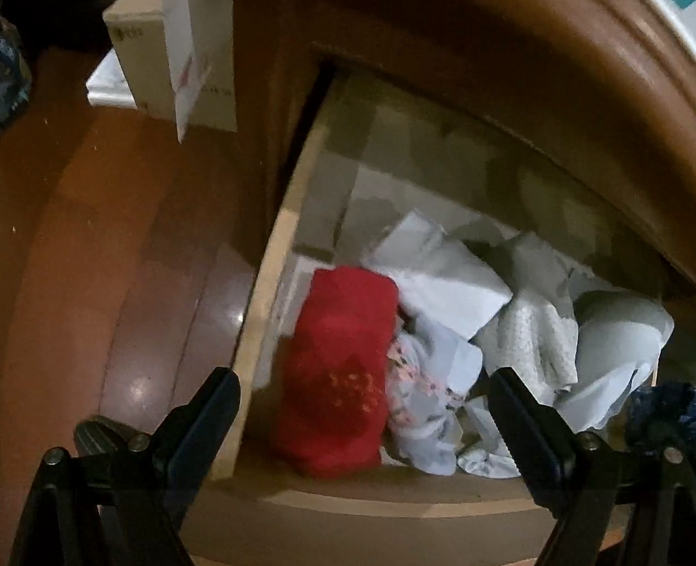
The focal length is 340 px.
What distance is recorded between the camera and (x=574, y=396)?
18.3 cm

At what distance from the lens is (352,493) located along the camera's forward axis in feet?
0.53

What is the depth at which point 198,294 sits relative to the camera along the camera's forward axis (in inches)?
17.99

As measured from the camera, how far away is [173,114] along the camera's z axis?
464mm

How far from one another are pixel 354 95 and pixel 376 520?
305 millimetres

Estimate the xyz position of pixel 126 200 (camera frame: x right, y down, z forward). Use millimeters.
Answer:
(-357, -129, 449)

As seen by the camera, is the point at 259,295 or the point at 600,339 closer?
the point at 259,295

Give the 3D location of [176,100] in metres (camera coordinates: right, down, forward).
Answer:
(-0.108, -0.112, 0.169)

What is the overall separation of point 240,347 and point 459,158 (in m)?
0.24

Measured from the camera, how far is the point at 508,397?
0.09m

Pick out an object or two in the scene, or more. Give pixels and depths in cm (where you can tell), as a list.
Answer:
- cardboard box (145, 52): 31.7 cm
- wooden drawer (256, 300): 15.7 cm
- red-brown floor (63, 262)
- red folded garment (338, 377): 18.5 cm

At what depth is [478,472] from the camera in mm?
220

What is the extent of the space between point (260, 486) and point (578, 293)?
12.98 inches

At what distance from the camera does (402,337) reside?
0.21m

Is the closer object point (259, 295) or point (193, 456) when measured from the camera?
point (193, 456)

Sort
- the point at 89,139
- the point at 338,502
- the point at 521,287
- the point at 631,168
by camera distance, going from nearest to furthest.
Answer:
1. the point at 631,168
2. the point at 338,502
3. the point at 521,287
4. the point at 89,139

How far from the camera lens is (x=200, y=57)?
6.26 inches

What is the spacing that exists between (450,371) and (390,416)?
1.89 inches
